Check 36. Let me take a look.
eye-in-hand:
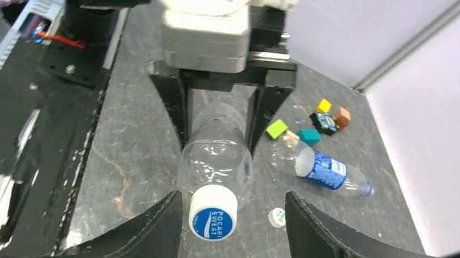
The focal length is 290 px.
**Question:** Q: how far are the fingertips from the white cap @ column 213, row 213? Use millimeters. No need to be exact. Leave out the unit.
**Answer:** 29

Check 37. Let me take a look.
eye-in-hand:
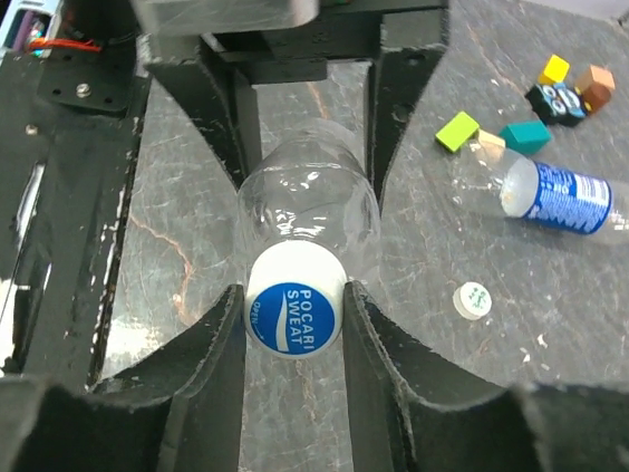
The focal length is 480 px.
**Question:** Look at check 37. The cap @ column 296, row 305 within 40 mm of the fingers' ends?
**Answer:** yes

